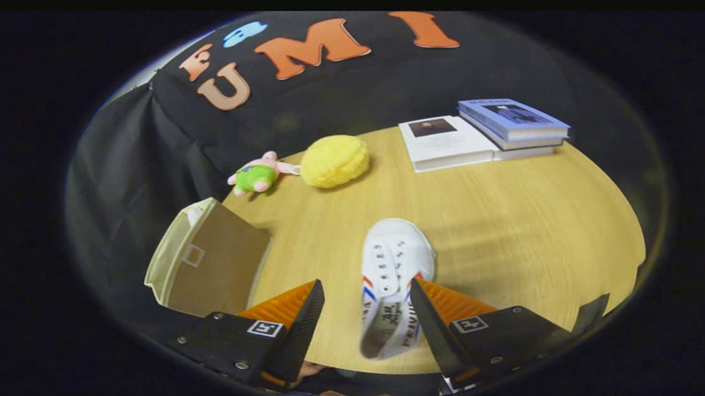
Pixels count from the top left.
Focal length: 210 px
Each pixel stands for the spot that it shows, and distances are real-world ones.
(1) Work out how far point column 291, row 327 is from point column 275, row 251.
Solution: 12.9 inches or so.
(2) Work out how far point column 373, row 90 is from point column 218, row 111.
Solution: 25.3 inches or so.
(3) Work out how far point column 378, row 199 is from point column 393, row 192.
Solution: 1.2 inches or so.
(4) Compute the depth of point column 393, row 192 in camera coordinates.
Solution: I'd say 14.6 inches.
(5) Which is farther out, point column 275, row 251 or point column 373, row 90?
Solution: Point column 373, row 90 is further away.
(6) depth of point column 218, row 111
Solution: Somewhere near 26.4 inches.
(7) What's the depth to point column 291, row 327?
Solution: About 3.1 inches.
